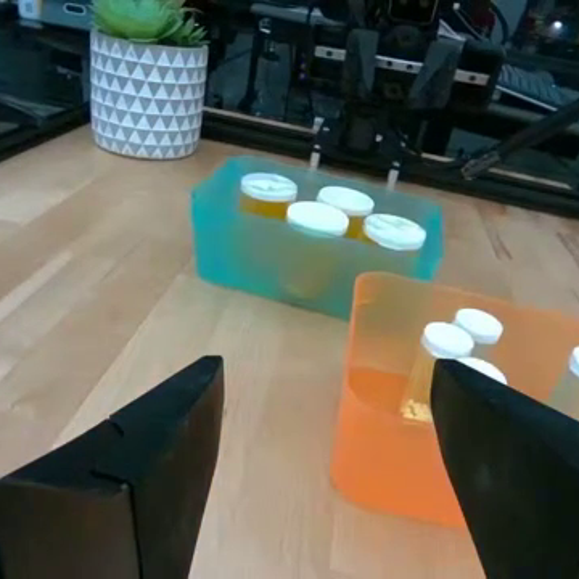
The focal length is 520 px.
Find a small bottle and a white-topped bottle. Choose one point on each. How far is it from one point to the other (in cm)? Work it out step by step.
Small bottle: at (266, 187), depth ≈ 40.8 cm
White-topped bottle: at (473, 320), depth ≈ 29.1 cm
Offset across the image ≈ 15.5 cm
Depth offset = 40.8 − 29.1 = 11.7 cm
Distance = √(offset across the image² + depth offset²) = √(15.5² + 11.7²) = 19.4 cm
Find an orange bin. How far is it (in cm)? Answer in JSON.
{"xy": [386, 464], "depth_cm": 23.1}
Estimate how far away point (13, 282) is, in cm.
36.0
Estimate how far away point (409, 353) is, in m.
0.333
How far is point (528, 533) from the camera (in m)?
0.071
